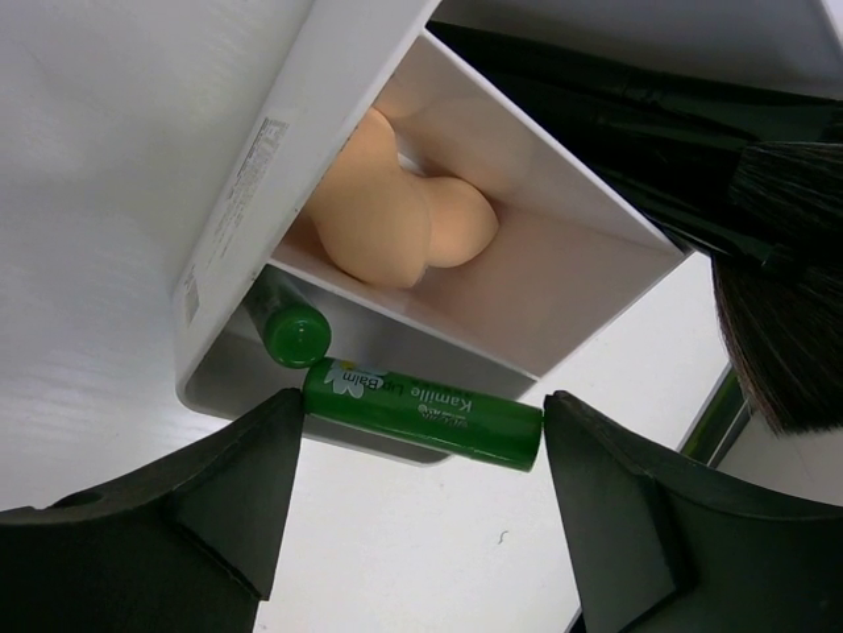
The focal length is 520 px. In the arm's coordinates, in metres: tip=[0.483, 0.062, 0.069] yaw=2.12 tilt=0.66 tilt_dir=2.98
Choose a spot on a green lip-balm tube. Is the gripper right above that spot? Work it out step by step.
Green lip-balm tube: pixel (435, 412)
Spot straight below the gripper: (421, 398)
Error right in the image ≈ -0.002 m
Error up in the image ≈ 0.004 m
Image right, in the arm's axes = (cos(yaw), sin(yaw)) = (cos(2.12), sin(2.12)) = (-0.522, 0.853)
Image up, in the arm's axes = (-sin(yaw), cos(yaw)) = (-0.853, -0.522)
Move = error right × image right + error up × image up = -0.002 × (-0.522, 0.853) + 0.004 × (-0.853, -0.522) = (-0.002, -0.004) m
Target = tip + move = (0.483, 0.062) + (-0.002, -0.004) = (0.481, 0.058) m
Distance to move = √((-0.002)² + (-0.004)²) = 0.004 m
Lined up (within 0.02 m)? 0.004 < 0.02, so yes
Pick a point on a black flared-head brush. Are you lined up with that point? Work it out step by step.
Black flared-head brush: pixel (784, 317)
Spot straight below the gripper: (421, 398)
Error right in the image ≈ 0.059 m
Error up in the image ≈ 0.034 m
Image right, in the arm's axes = (cos(yaw), sin(yaw)) = (cos(2.12), sin(2.12)) = (-0.522, 0.853)
Image up, in the arm's axes = (-sin(yaw), cos(yaw)) = (-0.853, -0.522)
Move = error right × image right + error up × image up = 0.059 × (-0.522, 0.853) + 0.034 × (-0.853, -0.522) = (-0.060, 0.033) m
Target = tip + move = (0.483, 0.062) + (-0.060, 0.033) = (0.423, 0.095) m
Distance to move = √((-0.060)² + 0.033²) = 0.068 m
Lined up (within 0.02 m)? 0.068 ≥ 0.02, so no
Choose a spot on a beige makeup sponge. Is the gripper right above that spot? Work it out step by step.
Beige makeup sponge: pixel (395, 224)
Spot straight below the gripper: (421, 398)
Error right in the image ≈ 0.000 m
Error up in the image ≈ 0.047 m
Image right, in the arm's axes = (cos(yaw), sin(yaw)) = (cos(2.12), sin(2.12)) = (-0.522, 0.853)
Image up, in the arm's axes = (-sin(yaw), cos(yaw)) = (-0.853, -0.522)
Move = error right × image right + error up × image up = 0.000 × (-0.522, 0.853) + 0.047 × (-0.853, -0.522) = (-0.040, -0.025) m
Target = tip + move = (0.483, 0.062) + (-0.040, -0.025) = (0.443, 0.037) m
Distance to move = √((-0.040)² + (-0.025)²) = 0.047 m
Lined up (within 0.02 m)? 0.047 ≥ 0.02, so no
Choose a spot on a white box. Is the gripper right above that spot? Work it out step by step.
White box: pixel (250, 198)
Spot straight below the gripper: (421, 398)
Error right in the image ≈ -0.036 m
Error up in the image ≈ 0.055 m
Image right, in the arm's axes = (cos(yaw), sin(yaw)) = (cos(2.12), sin(2.12)) = (-0.522, 0.853)
Image up, in the arm's axes = (-sin(yaw), cos(yaw)) = (-0.853, -0.522)
Move = error right × image right + error up × image up = -0.036 × (-0.522, 0.853) + 0.055 × (-0.853, -0.522) = (-0.028, -0.059) m
Target = tip + move = (0.483, 0.062) + (-0.028, -0.059) = (0.455, 0.003) m
Distance to move = √((-0.028)² + (-0.059)²) = 0.065 m
Lined up (within 0.02 m)? 0.065 ≥ 0.02, so no
